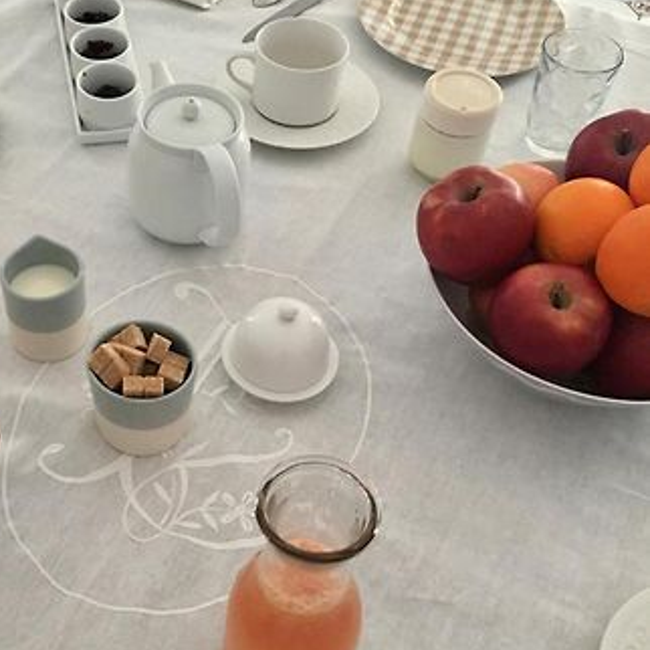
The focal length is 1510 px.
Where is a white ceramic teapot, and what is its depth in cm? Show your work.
Location: (188, 162)
Endpoints: (162, 63), (194, 243)
Size in pixels = √((194 - 162)² + (243 - 63)²) = 183 px
Actual size ≈ 15.0 cm
Depth = focal length × actual size / size in pixels = 1510 × 15.0 / 183 = 123.8 cm
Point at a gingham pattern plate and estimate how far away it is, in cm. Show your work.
Location: (459, 17)
Endpoints: (360, 5), (560, 27)
Size in pixels = √((560 - 360)² + (27 - 5)²) = 201 px
Actual size ≈ 20.0 cm
Depth = focal length × actual size / size in pixels = 1510 × 20.0 / 201 = 150.2 cm
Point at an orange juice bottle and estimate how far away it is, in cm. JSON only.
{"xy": [299, 596], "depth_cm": 95.5}
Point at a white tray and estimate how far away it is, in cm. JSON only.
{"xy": [67, 73], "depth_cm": 142.8}
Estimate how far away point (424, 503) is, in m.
1.13
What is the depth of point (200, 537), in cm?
110.4
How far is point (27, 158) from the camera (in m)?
1.36
